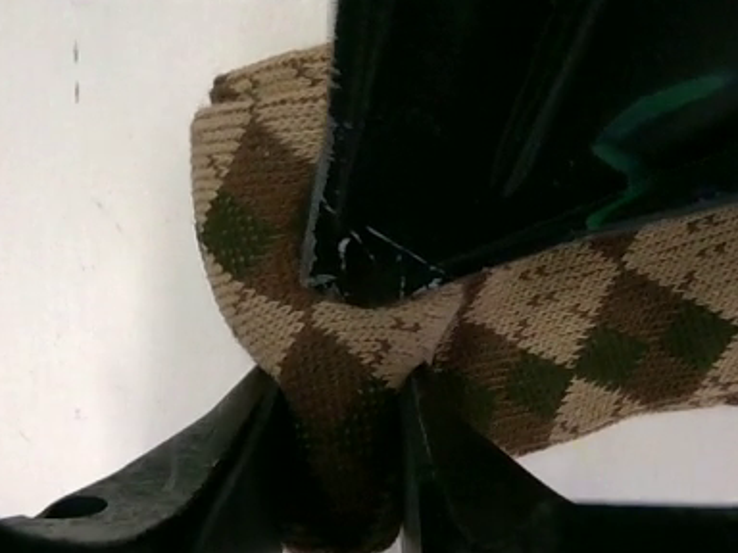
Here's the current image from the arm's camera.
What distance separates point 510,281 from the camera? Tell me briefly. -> In this image, the depth of point 510,281 is roughly 144 millimeters.
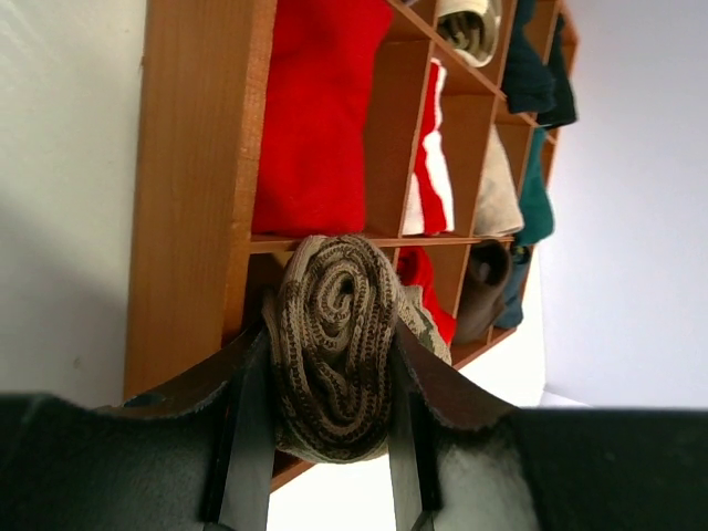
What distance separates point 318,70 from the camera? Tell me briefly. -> In this image, the depth of point 318,70 is roughly 132 millimeters.
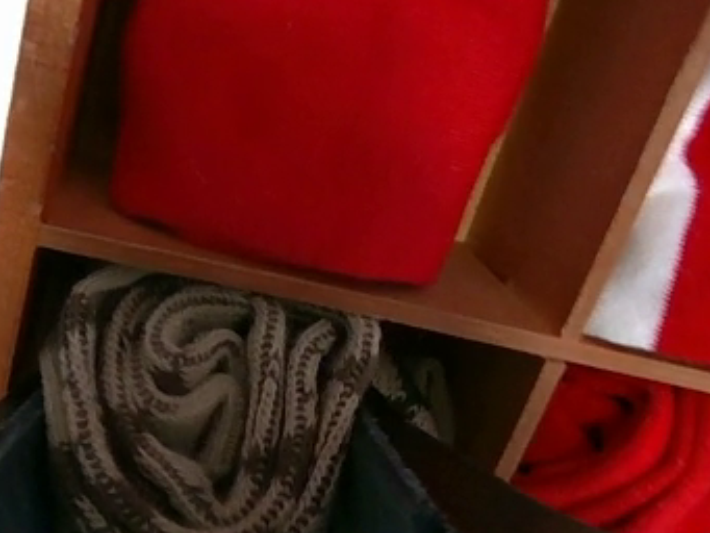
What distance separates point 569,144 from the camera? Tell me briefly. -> In this image, the depth of point 569,144 is roughly 142 millimeters.
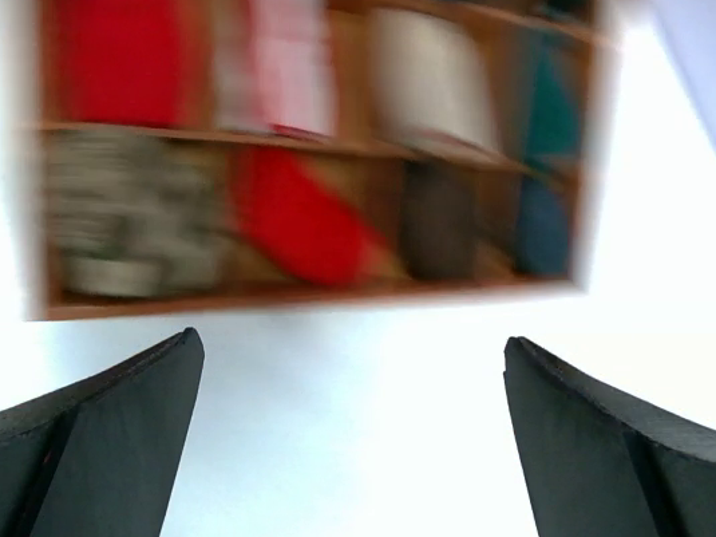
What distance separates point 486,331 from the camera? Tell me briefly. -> In this image, the depth of point 486,331 is roughly 413 millimeters.
